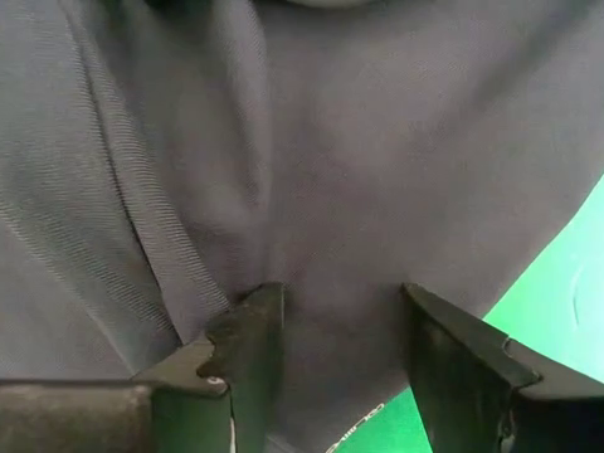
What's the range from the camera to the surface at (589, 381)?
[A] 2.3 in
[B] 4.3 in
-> A
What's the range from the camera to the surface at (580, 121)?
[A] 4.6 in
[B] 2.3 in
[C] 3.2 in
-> A
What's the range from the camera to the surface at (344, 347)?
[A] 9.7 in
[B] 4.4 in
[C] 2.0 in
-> B
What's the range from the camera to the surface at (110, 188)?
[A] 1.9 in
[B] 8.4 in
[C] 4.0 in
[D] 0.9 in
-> C
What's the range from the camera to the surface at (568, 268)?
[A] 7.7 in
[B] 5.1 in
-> B
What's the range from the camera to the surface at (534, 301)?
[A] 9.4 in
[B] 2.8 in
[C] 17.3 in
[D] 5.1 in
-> D
